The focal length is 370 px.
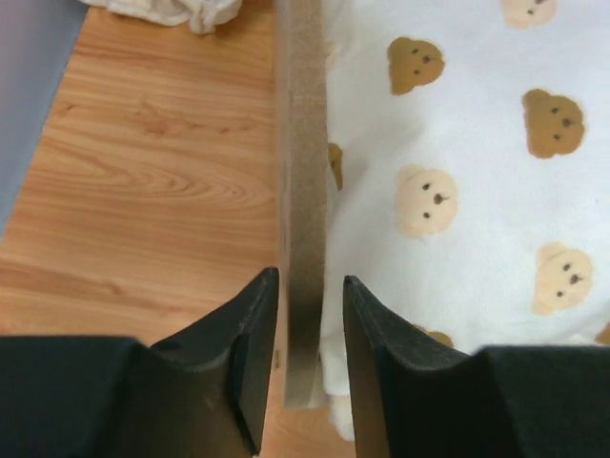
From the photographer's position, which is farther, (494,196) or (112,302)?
(112,302)

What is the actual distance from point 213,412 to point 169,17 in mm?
465

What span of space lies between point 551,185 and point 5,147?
0.455 m

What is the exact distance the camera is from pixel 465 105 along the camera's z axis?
194 millimetres

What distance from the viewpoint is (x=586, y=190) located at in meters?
0.192

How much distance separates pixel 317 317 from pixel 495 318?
110 mm

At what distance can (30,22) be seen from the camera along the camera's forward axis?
0.376 metres

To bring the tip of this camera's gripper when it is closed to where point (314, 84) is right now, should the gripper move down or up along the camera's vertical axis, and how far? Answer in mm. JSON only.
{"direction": "up", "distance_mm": 67}

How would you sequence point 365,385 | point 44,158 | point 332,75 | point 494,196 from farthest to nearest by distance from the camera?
point 44,158, point 332,75, point 494,196, point 365,385

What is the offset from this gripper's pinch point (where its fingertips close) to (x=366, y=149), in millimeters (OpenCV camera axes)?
(30, -63, 49)

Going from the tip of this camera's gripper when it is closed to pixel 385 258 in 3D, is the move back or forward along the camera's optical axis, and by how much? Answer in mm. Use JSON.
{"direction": "forward", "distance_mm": 45}

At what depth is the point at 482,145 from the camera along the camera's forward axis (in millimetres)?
191

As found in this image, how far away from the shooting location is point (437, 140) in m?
0.192

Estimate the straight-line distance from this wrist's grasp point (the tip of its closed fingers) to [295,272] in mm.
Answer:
25

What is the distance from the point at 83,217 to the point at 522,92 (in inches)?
14.81

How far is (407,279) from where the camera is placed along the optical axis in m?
0.190

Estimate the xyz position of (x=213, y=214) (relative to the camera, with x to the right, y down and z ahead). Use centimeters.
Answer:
(-9.7, -1.8, 37.2)

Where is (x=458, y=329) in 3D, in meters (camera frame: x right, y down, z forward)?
(0.076, 0.050, 0.189)

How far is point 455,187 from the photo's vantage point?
0.623 feet

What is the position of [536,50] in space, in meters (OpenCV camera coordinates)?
(0.124, -0.100, 0.203)

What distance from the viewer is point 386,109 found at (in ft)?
0.656

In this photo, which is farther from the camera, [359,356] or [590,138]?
[590,138]

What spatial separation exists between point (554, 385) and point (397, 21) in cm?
23.0

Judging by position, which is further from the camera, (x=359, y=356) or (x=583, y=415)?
(x=359, y=356)

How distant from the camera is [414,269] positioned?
0.191 m

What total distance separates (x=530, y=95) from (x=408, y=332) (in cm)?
17.4

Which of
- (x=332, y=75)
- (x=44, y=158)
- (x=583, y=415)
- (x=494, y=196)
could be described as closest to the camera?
(x=583, y=415)
